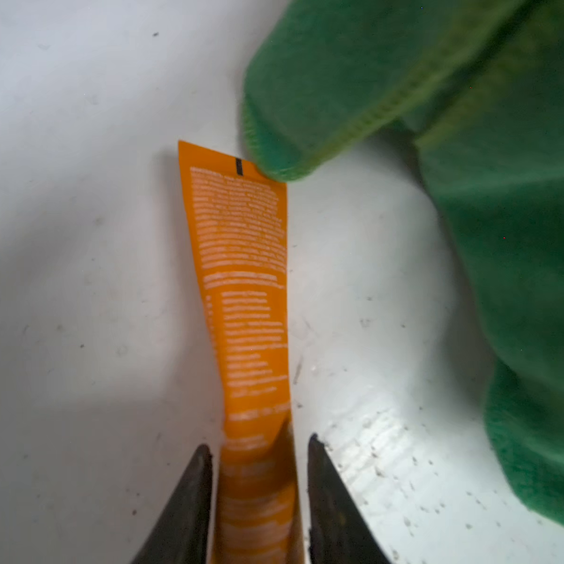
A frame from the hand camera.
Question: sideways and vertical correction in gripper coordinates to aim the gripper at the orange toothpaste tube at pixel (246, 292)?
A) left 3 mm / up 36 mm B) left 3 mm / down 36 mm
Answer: A) left 3 mm / up 36 mm

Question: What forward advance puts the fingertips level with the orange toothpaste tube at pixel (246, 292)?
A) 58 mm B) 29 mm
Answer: B) 29 mm

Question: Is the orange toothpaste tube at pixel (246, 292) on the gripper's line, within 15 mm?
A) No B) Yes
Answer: A) No

